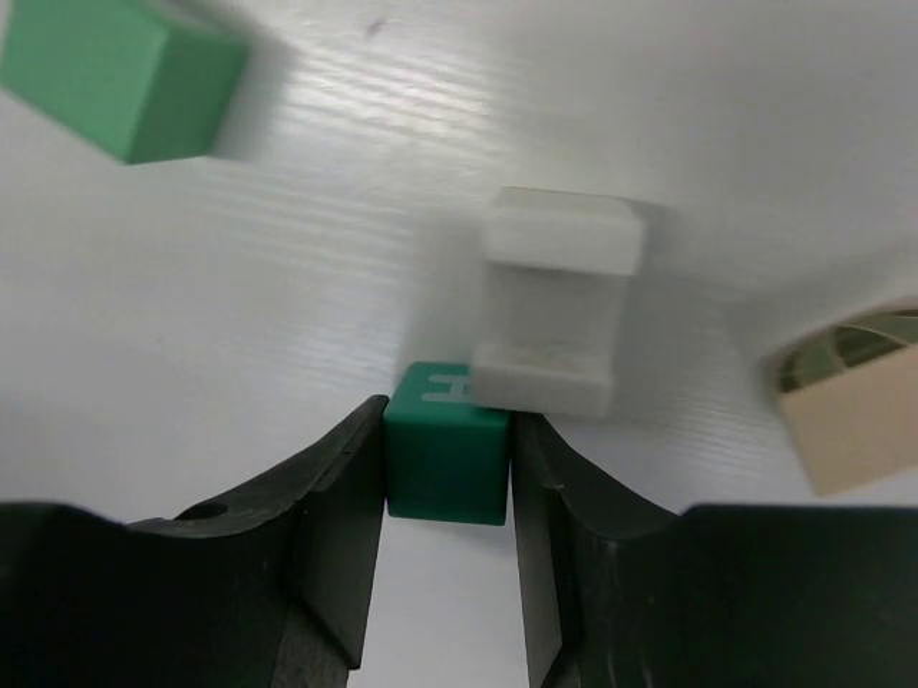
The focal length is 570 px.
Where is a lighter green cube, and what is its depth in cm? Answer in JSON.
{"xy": [124, 70], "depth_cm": 10.5}
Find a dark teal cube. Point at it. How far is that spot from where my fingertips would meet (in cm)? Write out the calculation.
Where the fingertips would meet: pixel (449, 412), depth ~ 14.9 cm
Dark teal cube: pixel (448, 463), depth ~ 12.9 cm
Forward = object depth - fingertip depth = 12.9 - 14.9 = -2.0 cm
Right of the fingertips ~ 0.0 cm
Down from the fingertips ~ 0.9 cm
Straight-line distance = sqrt(forward**2 + right**2 + down**2) = sqrt((-2.0)**2 + 0.0**2 + 0.9**2) = 2.2 cm
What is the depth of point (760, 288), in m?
0.136
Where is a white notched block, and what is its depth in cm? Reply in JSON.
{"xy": [552, 308], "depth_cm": 12.6}
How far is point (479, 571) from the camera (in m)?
0.179
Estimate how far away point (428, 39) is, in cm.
12.4
